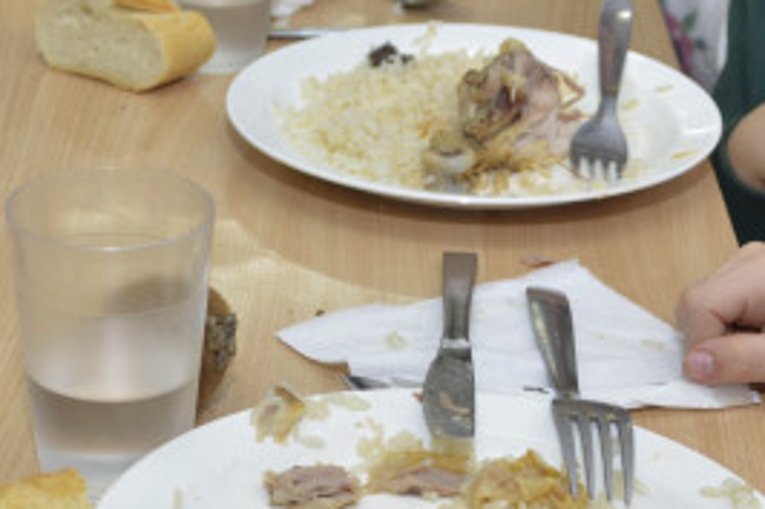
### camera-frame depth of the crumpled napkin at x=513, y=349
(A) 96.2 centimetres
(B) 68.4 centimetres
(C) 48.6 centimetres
A

